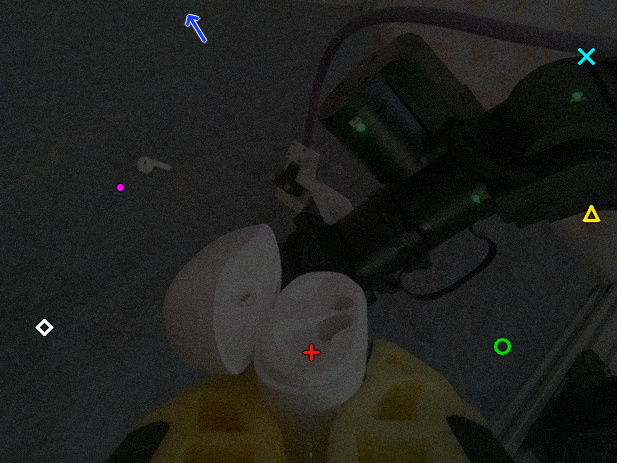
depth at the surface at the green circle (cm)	44.8
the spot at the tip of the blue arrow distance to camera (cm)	54.2
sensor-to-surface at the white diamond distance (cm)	27.2
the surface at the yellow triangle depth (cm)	64.1
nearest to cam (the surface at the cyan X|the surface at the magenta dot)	surface at the cyan X
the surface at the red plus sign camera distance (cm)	7.1
